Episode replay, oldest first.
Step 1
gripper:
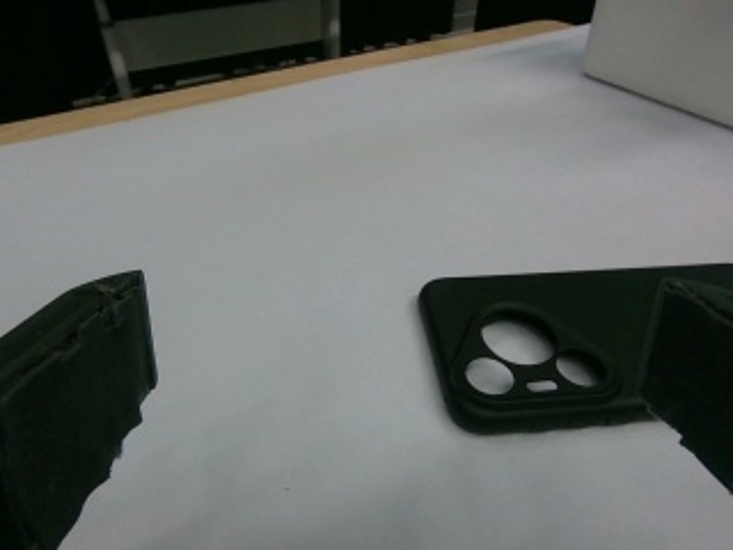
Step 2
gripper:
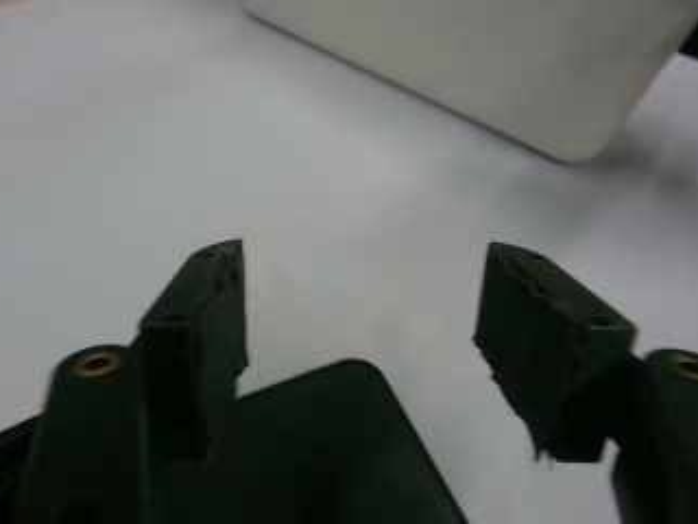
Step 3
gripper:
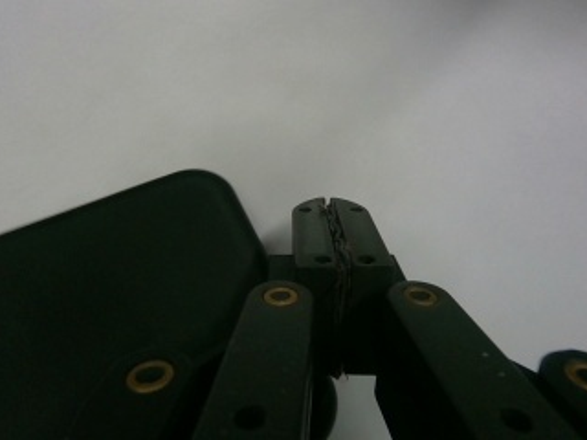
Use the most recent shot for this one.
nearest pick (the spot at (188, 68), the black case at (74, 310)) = The black case at (74, 310)
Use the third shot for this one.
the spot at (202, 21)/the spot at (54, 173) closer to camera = The spot at (54, 173)
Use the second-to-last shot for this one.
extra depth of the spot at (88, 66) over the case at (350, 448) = 0.131 meters
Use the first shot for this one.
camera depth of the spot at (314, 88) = 0.435 meters
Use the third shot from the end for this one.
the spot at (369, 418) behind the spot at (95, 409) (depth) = 0.112 meters
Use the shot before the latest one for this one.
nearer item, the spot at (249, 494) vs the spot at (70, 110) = The spot at (249, 494)
